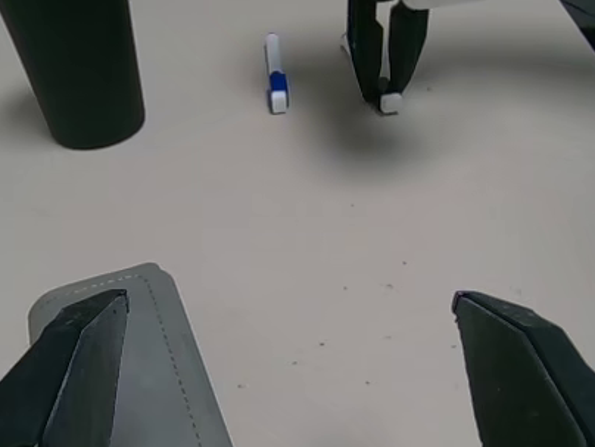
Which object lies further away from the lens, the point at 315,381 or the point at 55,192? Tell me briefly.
the point at 55,192

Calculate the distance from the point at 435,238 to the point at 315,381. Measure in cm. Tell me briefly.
Looks like 9.6 centimetres.

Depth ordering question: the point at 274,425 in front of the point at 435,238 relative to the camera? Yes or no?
Yes.

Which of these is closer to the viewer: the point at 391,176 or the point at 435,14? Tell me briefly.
The point at 391,176 is closer.

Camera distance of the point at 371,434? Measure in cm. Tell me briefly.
About 19.2 centimetres.

